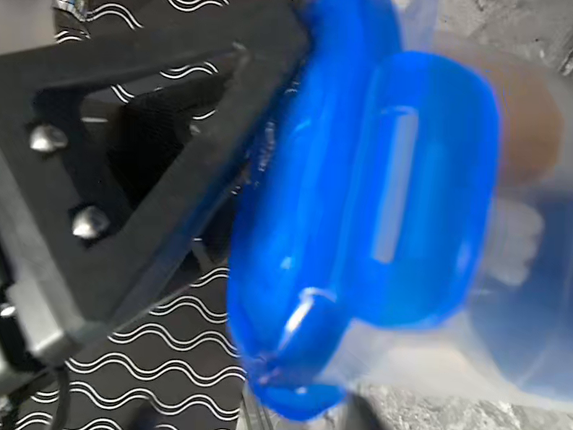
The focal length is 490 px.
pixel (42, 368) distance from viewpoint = 11.9 centimetres
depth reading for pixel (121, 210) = 11.5 centimetres
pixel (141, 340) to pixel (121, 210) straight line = 55.5 centimetres
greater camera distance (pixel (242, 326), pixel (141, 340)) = pixel (141, 340)
